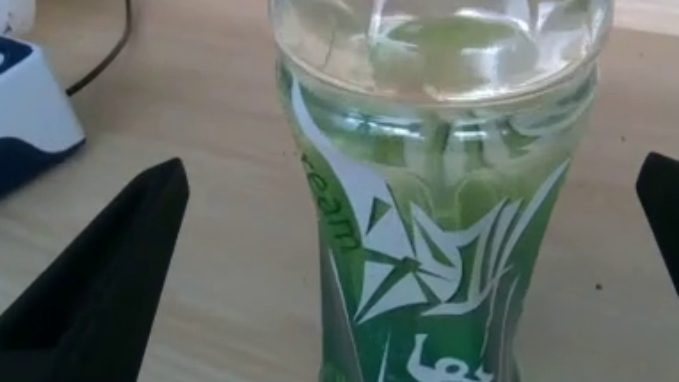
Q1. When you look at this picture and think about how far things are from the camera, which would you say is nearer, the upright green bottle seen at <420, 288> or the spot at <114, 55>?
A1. That would be the upright green bottle seen at <420, 288>.

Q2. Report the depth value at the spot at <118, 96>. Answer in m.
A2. Estimated at 0.44 m.

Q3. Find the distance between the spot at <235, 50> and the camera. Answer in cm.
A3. I'd say 48 cm.

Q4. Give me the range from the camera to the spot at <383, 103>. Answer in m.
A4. Roughly 0.10 m from the viewpoint.

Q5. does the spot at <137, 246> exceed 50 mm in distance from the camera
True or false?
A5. True

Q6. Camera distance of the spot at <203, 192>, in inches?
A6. 13 in.

